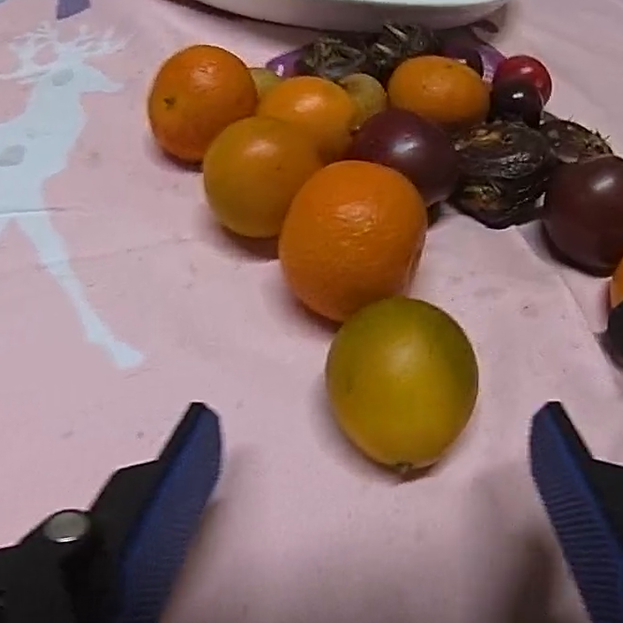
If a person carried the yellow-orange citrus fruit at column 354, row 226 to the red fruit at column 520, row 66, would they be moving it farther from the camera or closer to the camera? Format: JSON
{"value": "farther"}
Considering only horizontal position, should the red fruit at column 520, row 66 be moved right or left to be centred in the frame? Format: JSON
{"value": "left"}
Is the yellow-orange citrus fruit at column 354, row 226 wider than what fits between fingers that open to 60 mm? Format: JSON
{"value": false}
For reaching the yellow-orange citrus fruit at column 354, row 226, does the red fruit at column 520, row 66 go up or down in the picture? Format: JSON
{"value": "down"}
